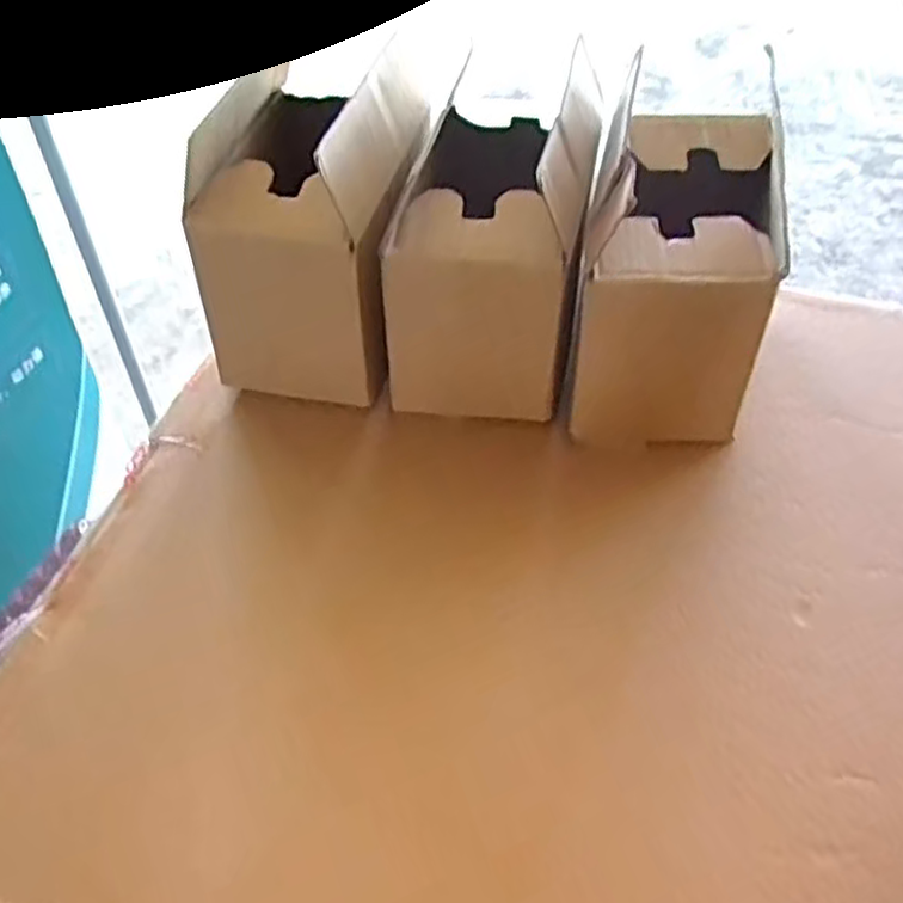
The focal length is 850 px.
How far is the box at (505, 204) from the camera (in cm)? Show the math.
Endpoints: (580, 36), (517, 419)
Actual span ≈ 30.9 cm
Span in the image = √((580 − 517)² + (419 − 36)²) = 388 px
Distance from the camera = focal length × actual span / span in the image = 850 × 30.9 / 388 = 67.7 cm
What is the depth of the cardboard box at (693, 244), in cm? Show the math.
Endpoints: (767, 46), (717, 443)
Actual span ≈ 32.1 cm
Span in the image = √((767 − 717)² + (443 − 46)²) = 400 px
Distance from the camera = focal length × actual span / span in the image = 850 × 32.1 / 400 = 68.2 cm
